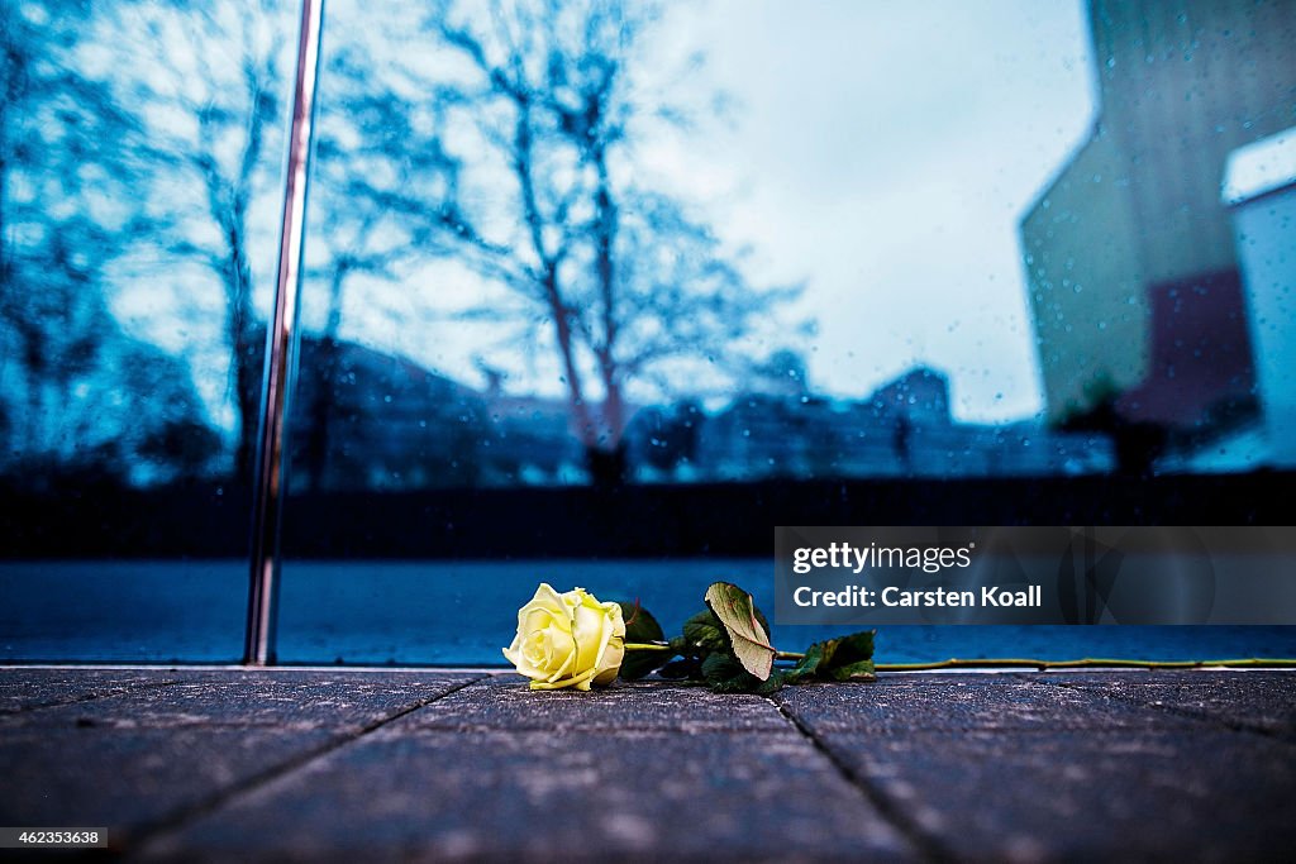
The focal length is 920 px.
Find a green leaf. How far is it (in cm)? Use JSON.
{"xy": [743, 628], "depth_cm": 43.9}
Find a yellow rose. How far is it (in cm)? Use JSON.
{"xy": [568, 640], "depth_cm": 43.4}
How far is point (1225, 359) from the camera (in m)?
0.658
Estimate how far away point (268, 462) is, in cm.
65.0
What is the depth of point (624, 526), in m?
0.655
